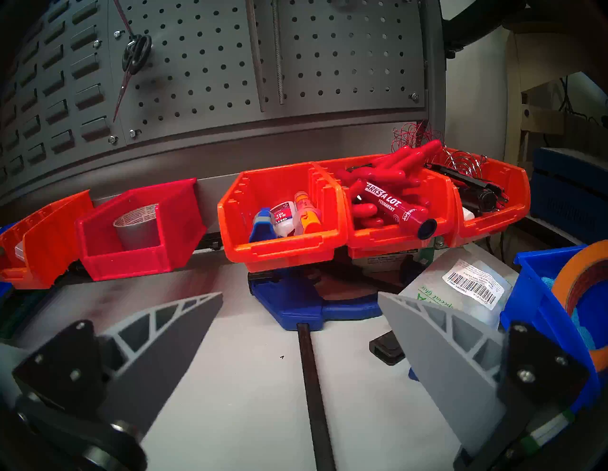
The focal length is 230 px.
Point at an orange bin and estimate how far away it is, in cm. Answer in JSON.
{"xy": [260, 188], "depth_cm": 32.0}
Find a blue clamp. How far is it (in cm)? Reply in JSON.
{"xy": [290, 296], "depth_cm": 27.5}
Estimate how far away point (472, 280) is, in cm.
22.4
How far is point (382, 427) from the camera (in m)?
0.154
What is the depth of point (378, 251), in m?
0.222
